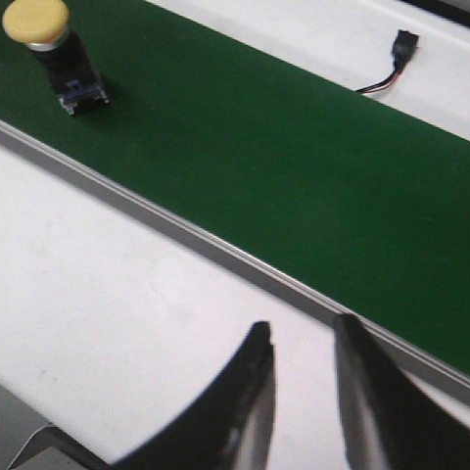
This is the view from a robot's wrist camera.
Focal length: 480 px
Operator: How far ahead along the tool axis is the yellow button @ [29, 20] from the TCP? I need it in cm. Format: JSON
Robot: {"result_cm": 18.5}
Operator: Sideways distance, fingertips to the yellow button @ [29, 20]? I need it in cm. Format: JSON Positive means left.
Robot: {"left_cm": 14.6}
